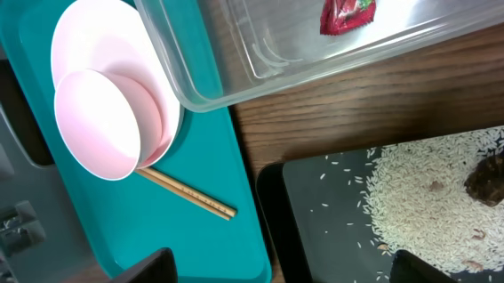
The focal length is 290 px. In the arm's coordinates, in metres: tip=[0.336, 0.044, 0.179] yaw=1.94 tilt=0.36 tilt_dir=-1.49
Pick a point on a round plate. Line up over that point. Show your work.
Round plate: pixel (101, 43)
Where the gripper would land: (353, 135)
Error right in the image ≈ -0.281 m
Error up in the image ≈ 0.082 m
Image right, in the arm's axes = (cos(yaw), sin(yaw)) = (cos(1.94), sin(1.94)) = (-0.361, 0.933)
Image up, in the arm's axes = (-sin(yaw), cos(yaw)) = (-0.933, -0.361)
Move = error right × image right + error up × image up = -0.281 × (-0.361, 0.933) + 0.082 × (-0.933, -0.361) = (0.025, -0.292) m
Target = tip + move = (0.336, 0.044) + (0.025, -0.292) = (0.361, -0.248) m
Length of the move = √(0.025² + (-0.292)²) = 0.293 m
Lined up before moving (within 0.02 m)? 0.293 ≥ 0.02, so no
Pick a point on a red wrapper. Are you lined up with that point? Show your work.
Red wrapper: pixel (347, 13)
Where the gripper would land: (353, 135)
Error right in the image ≈ -0.010 m
Error up in the image ≈ 0.097 m
Image right, in the arm's axes = (cos(yaw), sin(yaw)) = (cos(1.94), sin(1.94)) = (-0.361, 0.933)
Image up, in the arm's axes = (-sin(yaw), cos(yaw)) = (-0.933, -0.361)
Move = error right × image right + error up × image up = -0.010 × (-0.361, 0.933) + 0.097 × (-0.933, -0.361) = (-0.087, -0.044) m
Target = tip + move = (0.336, 0.044) + (-0.087, -0.044) = (0.249, 0.000) m
Length of the move = √((-0.087)² + (-0.044)²) = 0.097 m
Lined up (within 0.02 m)? 0.097 ≥ 0.02, so no
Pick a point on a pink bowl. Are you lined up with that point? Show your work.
Pink bowl: pixel (108, 115)
Where the gripper would land: (353, 135)
Error right in the image ≈ -0.292 m
Error up in the image ≈ 0.000 m
Image right, in the arm's axes = (cos(yaw), sin(yaw)) = (cos(1.94), sin(1.94)) = (-0.361, 0.933)
Image up, in the arm's axes = (-sin(yaw), cos(yaw)) = (-0.933, -0.361)
Move = error right × image right + error up × image up = -0.292 × (-0.361, 0.933) + 0.000 × (-0.933, -0.361) = (0.105, -0.272) m
Target = tip + move = (0.336, 0.044) + (0.105, -0.272) = (0.441, -0.228) m
Length of the move = √(0.105² + (-0.272)²) = 0.292 m
Lined up (within 0.02 m)? 0.292 ≥ 0.02, so no
